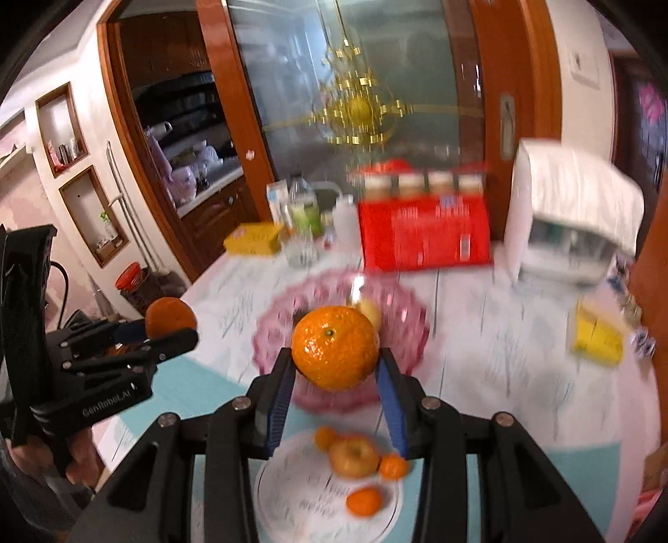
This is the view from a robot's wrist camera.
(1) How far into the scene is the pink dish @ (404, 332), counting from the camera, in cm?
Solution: 38.6
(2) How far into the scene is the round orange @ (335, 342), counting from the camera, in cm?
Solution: 10.0
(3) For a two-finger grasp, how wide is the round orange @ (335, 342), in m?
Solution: 0.036
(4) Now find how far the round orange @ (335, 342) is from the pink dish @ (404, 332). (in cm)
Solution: 31.1
